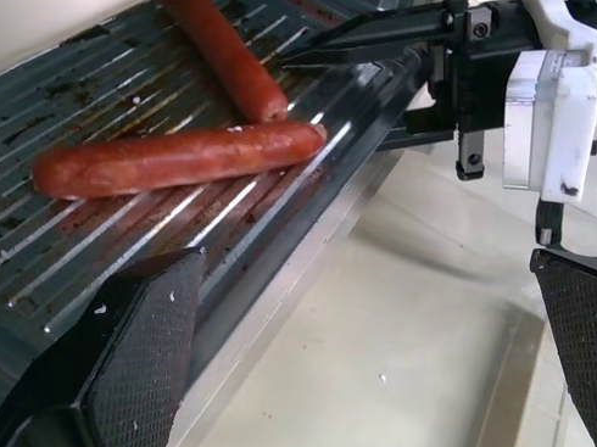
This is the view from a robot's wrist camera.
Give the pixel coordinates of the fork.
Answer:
No fork visible.
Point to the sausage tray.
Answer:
120,225
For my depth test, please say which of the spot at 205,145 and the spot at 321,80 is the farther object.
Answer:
spot at 321,80
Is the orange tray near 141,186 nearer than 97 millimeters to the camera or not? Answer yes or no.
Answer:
Not in this picture.
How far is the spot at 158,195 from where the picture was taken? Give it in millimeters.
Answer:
188
